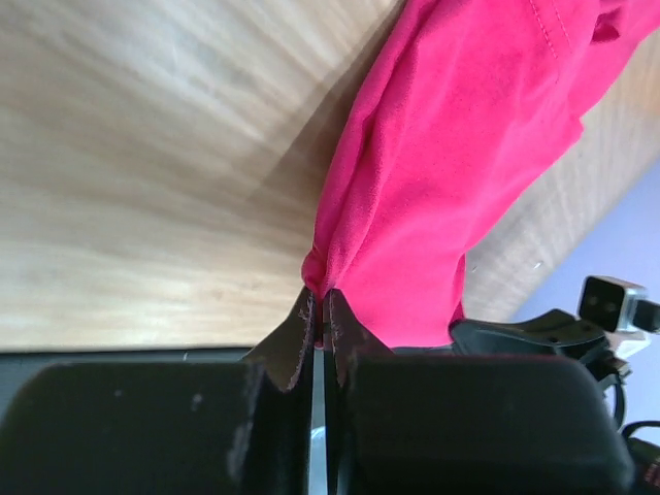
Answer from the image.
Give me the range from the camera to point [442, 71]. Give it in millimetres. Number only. 160
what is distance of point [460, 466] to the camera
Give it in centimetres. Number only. 2.9
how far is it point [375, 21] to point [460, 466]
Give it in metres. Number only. 0.140
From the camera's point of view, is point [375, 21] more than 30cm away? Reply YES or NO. NO
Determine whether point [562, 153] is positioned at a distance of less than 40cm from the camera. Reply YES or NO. YES
